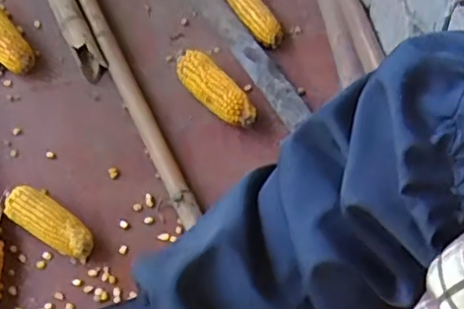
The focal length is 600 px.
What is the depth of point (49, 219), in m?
0.844
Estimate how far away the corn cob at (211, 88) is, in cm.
93.8
